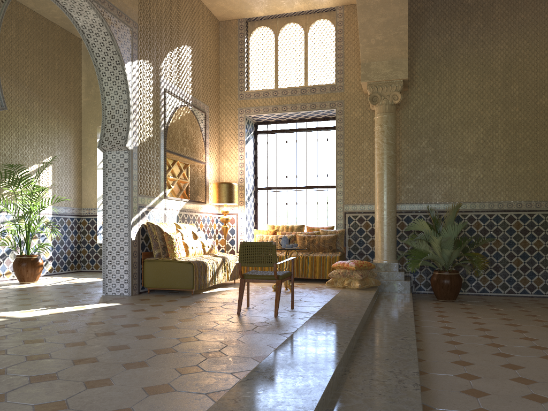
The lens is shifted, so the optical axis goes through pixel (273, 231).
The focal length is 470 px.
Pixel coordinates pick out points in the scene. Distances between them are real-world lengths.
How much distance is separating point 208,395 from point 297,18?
520 inches

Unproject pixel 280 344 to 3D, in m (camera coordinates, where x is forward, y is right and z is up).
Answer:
(5.74, 0.07, -1.36)

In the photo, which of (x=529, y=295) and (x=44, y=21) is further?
(x=44, y=21)

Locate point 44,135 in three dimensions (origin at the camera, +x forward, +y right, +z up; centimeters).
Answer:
(1459, -708, 297)

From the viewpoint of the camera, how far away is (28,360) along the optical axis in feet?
16.5

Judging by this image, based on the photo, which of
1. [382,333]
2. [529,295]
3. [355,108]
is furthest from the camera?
[355,108]

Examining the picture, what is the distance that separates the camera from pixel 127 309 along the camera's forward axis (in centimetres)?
832

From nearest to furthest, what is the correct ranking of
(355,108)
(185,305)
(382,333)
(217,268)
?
(382,333) < (185,305) < (217,268) < (355,108)

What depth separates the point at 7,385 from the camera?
421 cm

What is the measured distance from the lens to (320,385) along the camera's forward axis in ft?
13.8

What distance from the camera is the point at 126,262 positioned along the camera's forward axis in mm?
10101

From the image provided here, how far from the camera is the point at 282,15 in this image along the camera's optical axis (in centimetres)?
1446

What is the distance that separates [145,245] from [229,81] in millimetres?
6654

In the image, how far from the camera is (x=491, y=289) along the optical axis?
1278cm

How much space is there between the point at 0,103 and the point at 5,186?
21.1 ft

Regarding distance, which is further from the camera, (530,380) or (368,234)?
(368,234)

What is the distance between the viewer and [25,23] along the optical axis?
13894mm

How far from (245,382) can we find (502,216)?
10706mm

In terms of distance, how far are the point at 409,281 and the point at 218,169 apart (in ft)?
22.0

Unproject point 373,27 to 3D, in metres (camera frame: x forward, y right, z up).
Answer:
(11.92, 2.51, 5.14)

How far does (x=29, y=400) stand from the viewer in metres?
3.82

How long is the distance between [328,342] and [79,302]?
18.2 feet

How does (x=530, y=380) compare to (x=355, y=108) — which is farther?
(x=355, y=108)
